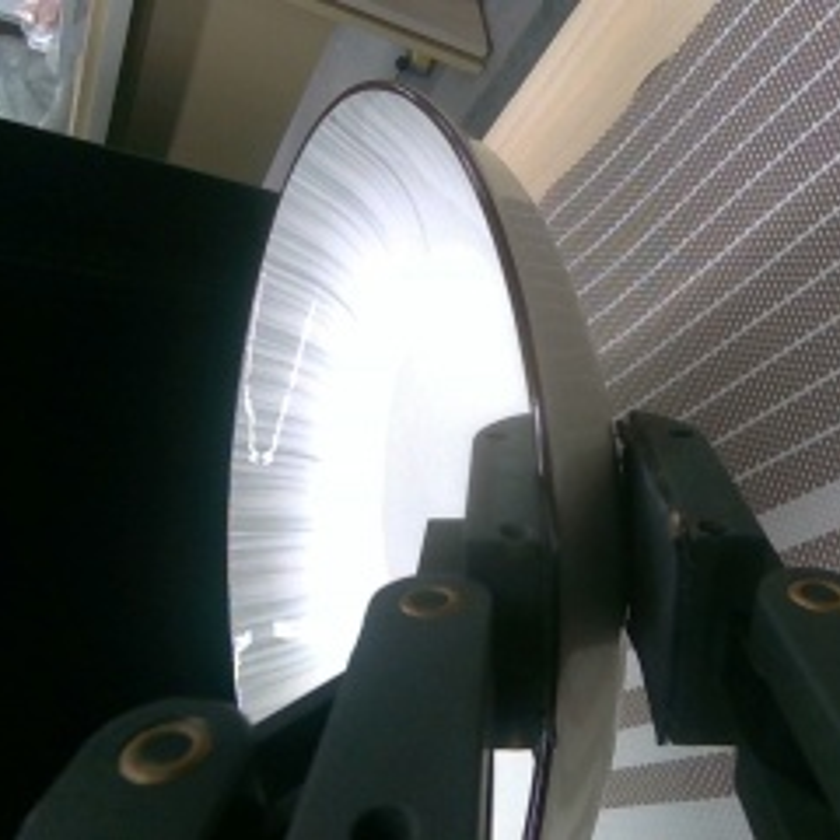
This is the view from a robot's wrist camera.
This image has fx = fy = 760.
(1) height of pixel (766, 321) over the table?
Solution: 0 millimeters
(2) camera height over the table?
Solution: 176 millimeters
